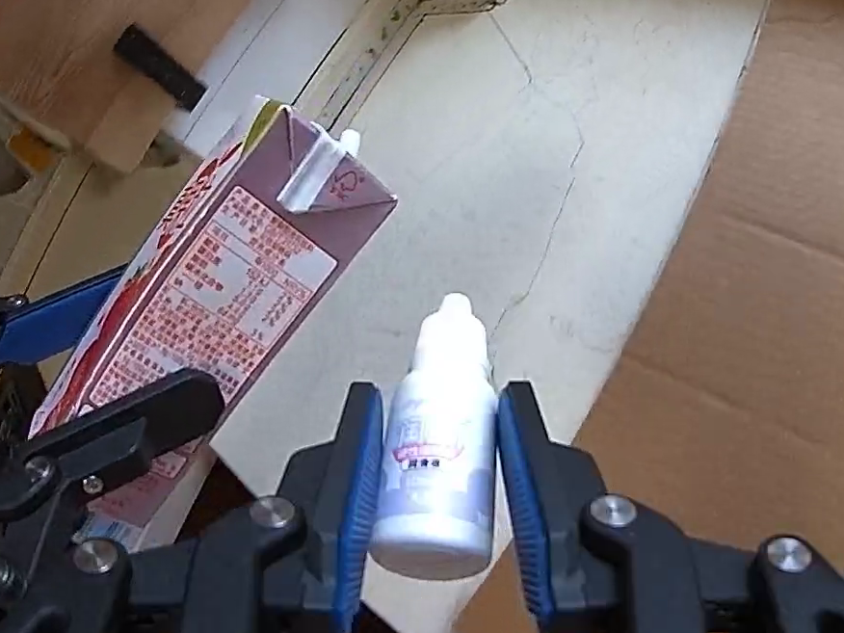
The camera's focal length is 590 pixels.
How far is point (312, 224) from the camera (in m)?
0.13
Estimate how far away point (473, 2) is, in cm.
49.4
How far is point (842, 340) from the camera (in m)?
0.24
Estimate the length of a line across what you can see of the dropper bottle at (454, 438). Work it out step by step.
Physical size ≈ 2.1 cm
Endpoints: (385, 429), (495, 444)
Apparent size = √((495 - 385)² + (444 - 429)²) = 111 px
